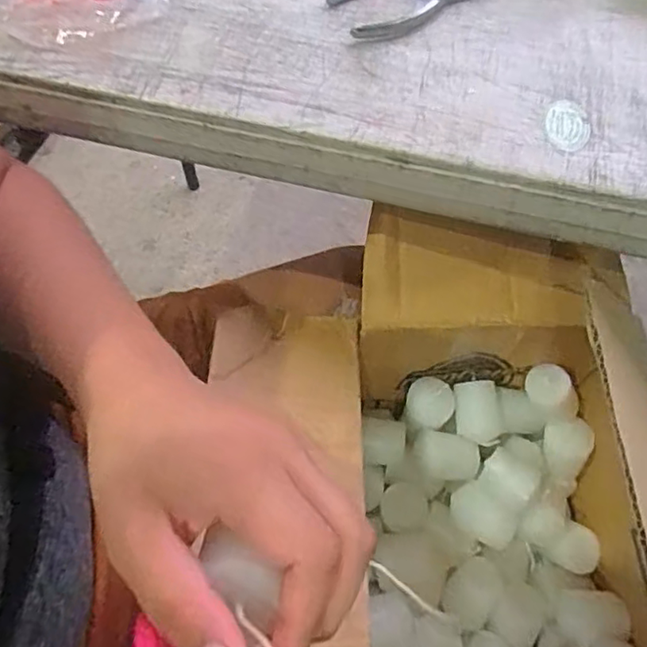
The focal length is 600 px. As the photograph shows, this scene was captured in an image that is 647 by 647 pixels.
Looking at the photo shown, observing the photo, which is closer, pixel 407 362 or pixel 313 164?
pixel 313 164

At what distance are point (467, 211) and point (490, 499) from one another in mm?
245

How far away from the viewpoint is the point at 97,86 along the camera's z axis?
35.4cm

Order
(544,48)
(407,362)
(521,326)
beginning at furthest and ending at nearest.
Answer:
(407,362)
(521,326)
(544,48)

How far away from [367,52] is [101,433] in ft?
0.887

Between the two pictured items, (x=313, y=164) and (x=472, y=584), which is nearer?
(x=313, y=164)

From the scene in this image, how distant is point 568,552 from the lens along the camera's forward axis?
0.499 meters

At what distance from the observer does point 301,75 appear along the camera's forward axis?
35.2 centimetres

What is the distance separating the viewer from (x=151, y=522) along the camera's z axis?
22.0 centimetres

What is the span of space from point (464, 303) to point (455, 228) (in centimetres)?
5.3

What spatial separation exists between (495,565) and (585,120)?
1.145 ft

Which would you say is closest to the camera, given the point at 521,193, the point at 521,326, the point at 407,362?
the point at 521,193

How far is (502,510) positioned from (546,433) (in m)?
0.075

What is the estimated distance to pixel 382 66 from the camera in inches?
14.05

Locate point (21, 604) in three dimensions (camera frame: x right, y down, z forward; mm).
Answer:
(-147, 134, 325)

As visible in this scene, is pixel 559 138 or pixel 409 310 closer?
pixel 559 138

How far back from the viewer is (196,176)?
124.3cm

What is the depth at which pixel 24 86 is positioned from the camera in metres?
0.361

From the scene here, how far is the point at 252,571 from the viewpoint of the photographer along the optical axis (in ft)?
0.723

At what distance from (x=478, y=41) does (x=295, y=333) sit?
0.756ft

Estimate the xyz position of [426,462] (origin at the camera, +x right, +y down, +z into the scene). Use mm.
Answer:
(87, 109, 510)

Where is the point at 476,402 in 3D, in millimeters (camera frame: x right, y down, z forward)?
(126, 60, 497)

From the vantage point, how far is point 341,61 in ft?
1.175
